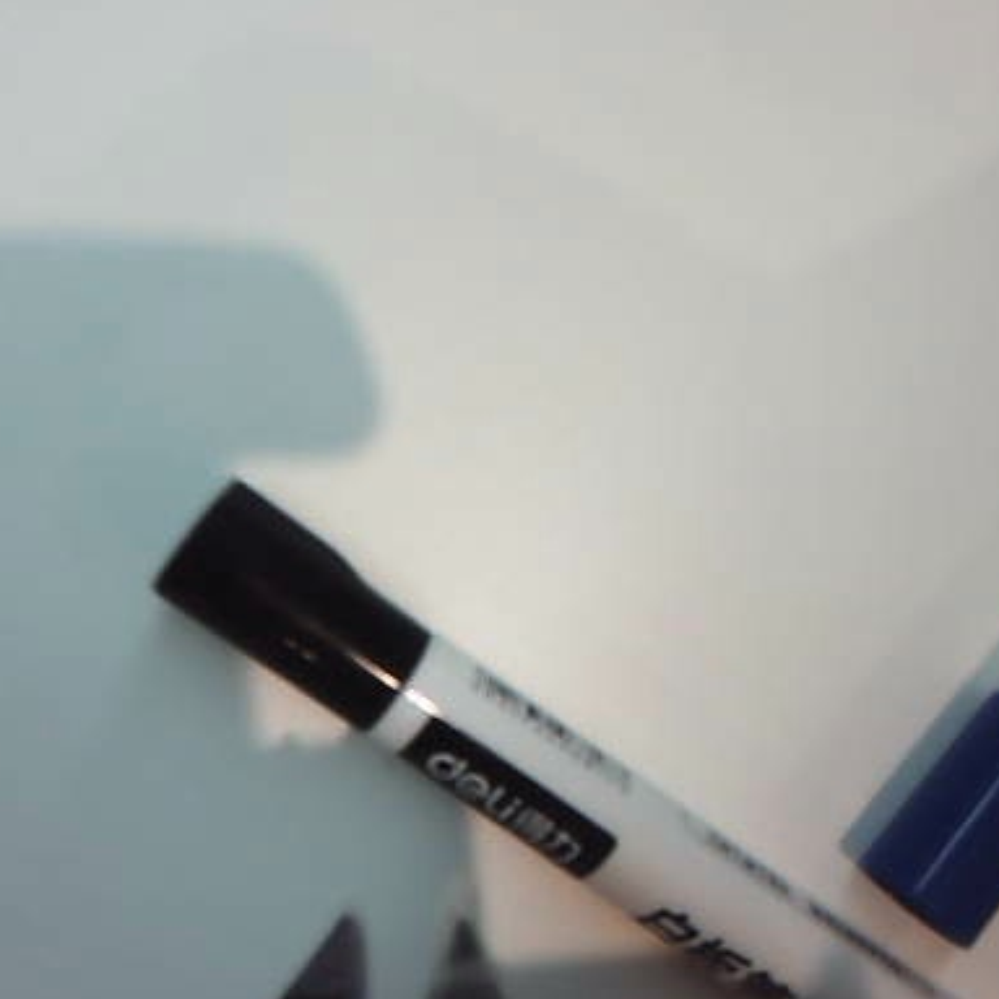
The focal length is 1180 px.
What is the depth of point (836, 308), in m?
0.165
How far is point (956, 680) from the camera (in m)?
0.166
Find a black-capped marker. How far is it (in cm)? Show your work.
Position in the image: (251, 573)
Edges: (592, 887), (659, 794)
Span in the image = √((659 − 592)² + (887 − 794)²) = 115 px
Actual span ≈ 1.4 cm
Depth = focal length × actual span ÷ span in the image = 1180 × 1.4 ÷ 115 = 14.4 cm
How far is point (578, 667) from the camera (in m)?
0.156
